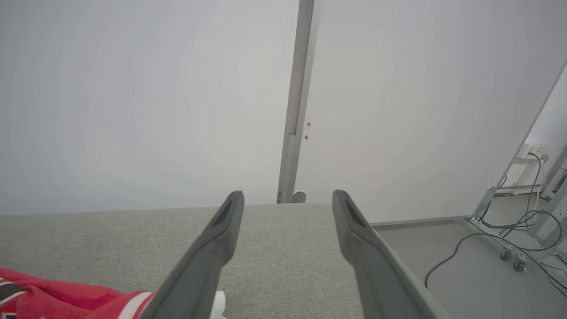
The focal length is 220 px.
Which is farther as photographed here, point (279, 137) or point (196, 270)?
point (279, 137)

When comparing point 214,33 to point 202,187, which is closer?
point 214,33

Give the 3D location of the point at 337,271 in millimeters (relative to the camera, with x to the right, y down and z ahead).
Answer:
(77, 156, 300)

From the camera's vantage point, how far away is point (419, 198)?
2.857 feet

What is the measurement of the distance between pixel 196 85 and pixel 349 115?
0.419 metres

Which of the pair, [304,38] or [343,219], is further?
[304,38]

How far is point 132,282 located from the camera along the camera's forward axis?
24.2 centimetres

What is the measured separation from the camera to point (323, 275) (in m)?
0.290

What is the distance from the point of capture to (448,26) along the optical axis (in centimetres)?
59.0

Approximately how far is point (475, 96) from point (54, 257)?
1.107 m

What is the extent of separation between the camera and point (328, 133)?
0.646m

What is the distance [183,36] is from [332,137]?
0.451 meters

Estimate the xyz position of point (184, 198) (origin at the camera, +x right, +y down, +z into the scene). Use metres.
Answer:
(-0.244, 0.099, 0.546)

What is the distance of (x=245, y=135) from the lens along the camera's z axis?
0.521 meters

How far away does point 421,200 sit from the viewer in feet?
2.889

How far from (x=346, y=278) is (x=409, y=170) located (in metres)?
0.636

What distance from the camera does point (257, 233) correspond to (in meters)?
0.349

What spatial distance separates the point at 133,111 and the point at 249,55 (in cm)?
26.1

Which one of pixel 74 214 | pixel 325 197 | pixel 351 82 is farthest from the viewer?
pixel 325 197

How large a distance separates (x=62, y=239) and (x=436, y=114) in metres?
0.955

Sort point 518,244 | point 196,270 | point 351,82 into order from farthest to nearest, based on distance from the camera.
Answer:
point 518,244, point 351,82, point 196,270

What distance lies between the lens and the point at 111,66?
39.5 cm

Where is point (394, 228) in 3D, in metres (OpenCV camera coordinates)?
(0.490, 0.303, 0.939)
